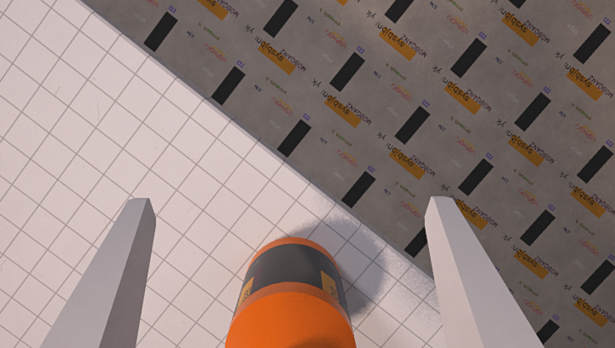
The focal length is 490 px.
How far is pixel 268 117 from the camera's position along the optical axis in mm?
1163

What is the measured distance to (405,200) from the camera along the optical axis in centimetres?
119.9

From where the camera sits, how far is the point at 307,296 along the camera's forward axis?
0.237 meters

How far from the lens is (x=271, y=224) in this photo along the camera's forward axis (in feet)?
1.077

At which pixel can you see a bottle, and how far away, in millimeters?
(291,313), 230 millimeters

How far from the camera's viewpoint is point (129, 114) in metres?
0.315

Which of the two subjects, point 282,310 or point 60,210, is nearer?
point 282,310

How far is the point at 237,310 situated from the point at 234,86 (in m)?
0.949

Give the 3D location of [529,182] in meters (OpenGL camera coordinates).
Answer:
(0.527, -0.021, -1.197)

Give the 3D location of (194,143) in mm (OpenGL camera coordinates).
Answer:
(-73, 20, -319)

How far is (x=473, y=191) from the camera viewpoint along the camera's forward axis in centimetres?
119.8

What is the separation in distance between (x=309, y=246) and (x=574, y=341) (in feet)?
3.984

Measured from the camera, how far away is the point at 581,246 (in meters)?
1.224

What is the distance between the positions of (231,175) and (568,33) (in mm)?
1091

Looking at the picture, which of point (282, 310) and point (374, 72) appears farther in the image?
point (374, 72)

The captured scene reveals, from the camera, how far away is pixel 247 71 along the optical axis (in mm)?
1145

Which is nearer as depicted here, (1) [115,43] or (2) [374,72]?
(1) [115,43]

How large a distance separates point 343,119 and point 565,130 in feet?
1.707
